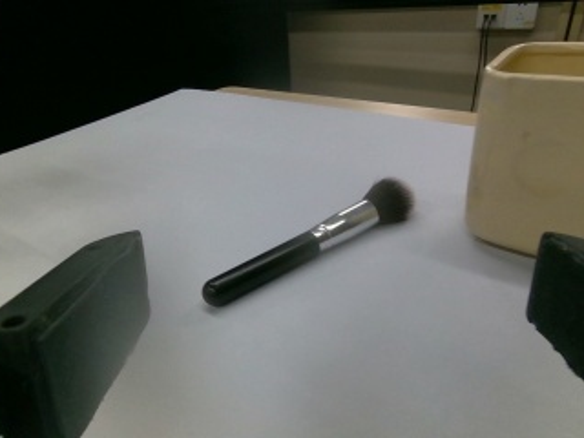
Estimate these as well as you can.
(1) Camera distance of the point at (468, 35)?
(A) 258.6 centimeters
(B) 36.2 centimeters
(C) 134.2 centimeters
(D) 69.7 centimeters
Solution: (C) 134.2 centimeters
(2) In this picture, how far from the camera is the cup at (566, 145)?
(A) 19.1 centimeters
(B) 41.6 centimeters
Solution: (A) 19.1 centimeters
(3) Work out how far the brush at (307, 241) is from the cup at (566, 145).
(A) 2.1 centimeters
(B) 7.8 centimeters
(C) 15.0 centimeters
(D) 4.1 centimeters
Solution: (C) 15.0 centimeters
